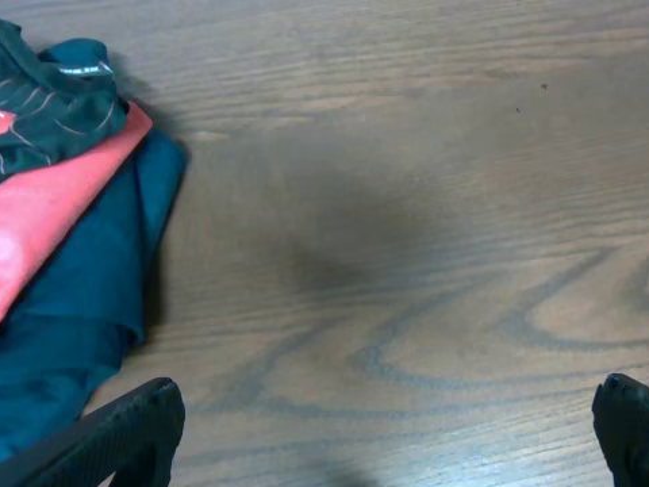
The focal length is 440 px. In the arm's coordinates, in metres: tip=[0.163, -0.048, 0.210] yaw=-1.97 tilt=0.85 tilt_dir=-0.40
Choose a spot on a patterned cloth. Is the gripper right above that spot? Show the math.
Patterned cloth: at (37, 114)
Going straight down, the gripper lands at: (386, 417)
Gap right in the picture ≈ -0.213 m
Gap up in the picture ≈ 0.164 m
Picture right, in the arm's axes = (cos(yaw), sin(yaw)) = (cos(-1.97), sin(-1.97)) = (-0.389, -0.921)
Picture up, in the arm's axes = (-sin(yaw), cos(yaw)) = (0.921, -0.389)
Move = gap right · picture right + gap up · picture up = -0.213 · (-0.389, -0.921) + 0.164 · (0.921, -0.389) = (0.234, 0.132) m
Goal = tip + move = (0.163, -0.048) + (0.234, 0.132) = (0.397, 0.084) m
Length of the move = √(0.234² + 0.132²) = 0.269 m
Lined up (within 0.02 m)? 0.269 ≥ 0.02, so no
